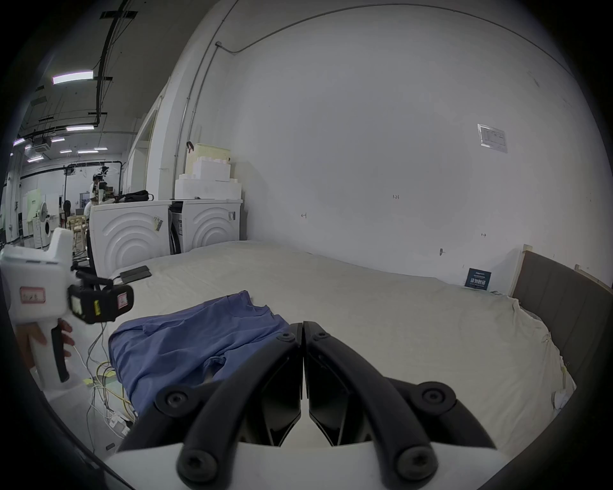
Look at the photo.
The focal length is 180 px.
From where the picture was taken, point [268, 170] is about 146 cm away.
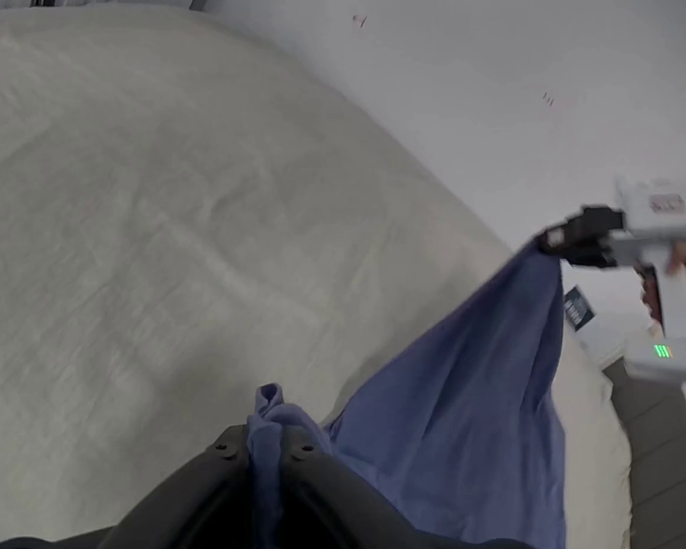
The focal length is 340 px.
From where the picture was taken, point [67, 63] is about 30 cm away.
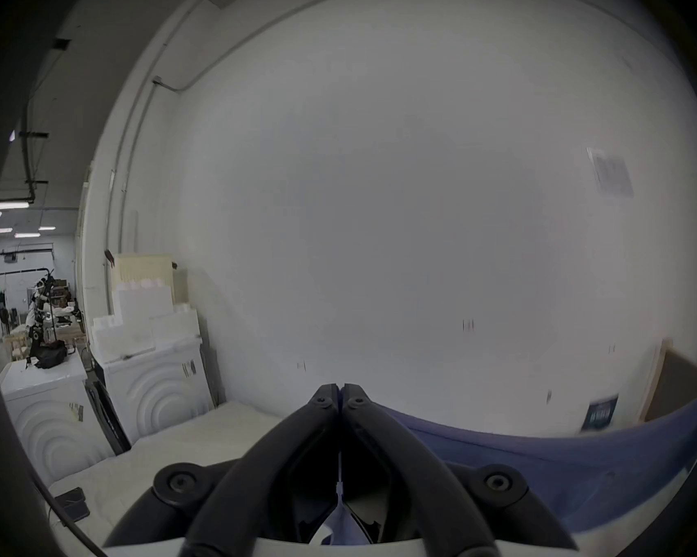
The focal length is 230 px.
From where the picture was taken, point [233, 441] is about 68 cm away.
